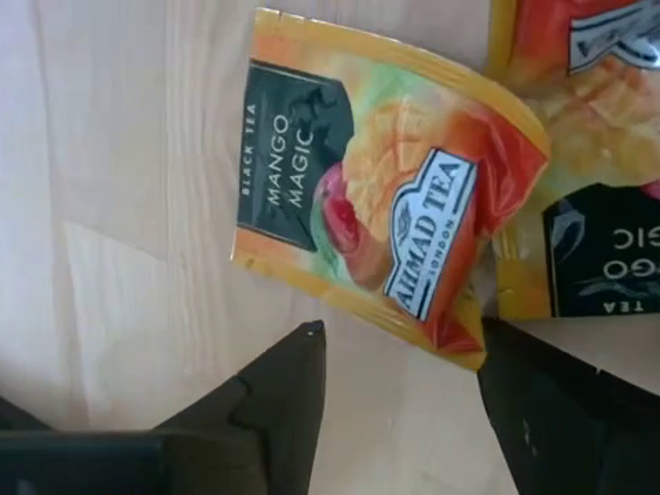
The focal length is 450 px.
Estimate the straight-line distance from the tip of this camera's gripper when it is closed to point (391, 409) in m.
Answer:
0.02

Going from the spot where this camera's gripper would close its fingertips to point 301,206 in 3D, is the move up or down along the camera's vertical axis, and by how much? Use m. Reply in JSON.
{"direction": "up", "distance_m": 0.029}

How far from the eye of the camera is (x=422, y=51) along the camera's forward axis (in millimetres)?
73

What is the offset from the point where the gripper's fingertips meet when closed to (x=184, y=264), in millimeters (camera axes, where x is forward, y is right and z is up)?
(22, -58, 15)

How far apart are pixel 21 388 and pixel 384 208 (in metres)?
0.19

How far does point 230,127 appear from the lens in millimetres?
109

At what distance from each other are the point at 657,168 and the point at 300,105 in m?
0.06

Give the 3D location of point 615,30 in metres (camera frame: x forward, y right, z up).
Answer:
(0.063, 0.042, 0.032)

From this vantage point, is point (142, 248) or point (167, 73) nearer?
point (167, 73)

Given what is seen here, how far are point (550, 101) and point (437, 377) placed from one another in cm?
6.8

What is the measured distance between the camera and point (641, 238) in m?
0.07

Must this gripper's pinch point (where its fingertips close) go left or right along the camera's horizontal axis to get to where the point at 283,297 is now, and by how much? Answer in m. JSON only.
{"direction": "left", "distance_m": 0.029}

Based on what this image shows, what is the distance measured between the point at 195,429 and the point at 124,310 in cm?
10.4

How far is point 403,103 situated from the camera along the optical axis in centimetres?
7.6

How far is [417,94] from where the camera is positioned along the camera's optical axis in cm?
7.4

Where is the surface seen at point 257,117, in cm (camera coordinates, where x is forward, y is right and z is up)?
(9.4, -1.5, 2.7)

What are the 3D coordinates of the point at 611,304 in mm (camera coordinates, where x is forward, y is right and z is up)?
(76, 51, -10)

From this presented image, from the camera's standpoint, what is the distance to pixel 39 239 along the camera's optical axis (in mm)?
156

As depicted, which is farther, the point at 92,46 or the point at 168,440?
the point at 92,46

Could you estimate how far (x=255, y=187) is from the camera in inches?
3.94

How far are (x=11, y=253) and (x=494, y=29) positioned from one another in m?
0.17

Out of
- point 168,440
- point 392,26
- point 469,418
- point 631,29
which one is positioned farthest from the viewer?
point 469,418

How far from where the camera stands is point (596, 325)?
8.5 cm

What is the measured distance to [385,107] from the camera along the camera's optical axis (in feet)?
0.26

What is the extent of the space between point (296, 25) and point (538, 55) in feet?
0.15

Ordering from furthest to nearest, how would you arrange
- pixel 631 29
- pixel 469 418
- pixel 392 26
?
pixel 469 418 > pixel 392 26 > pixel 631 29
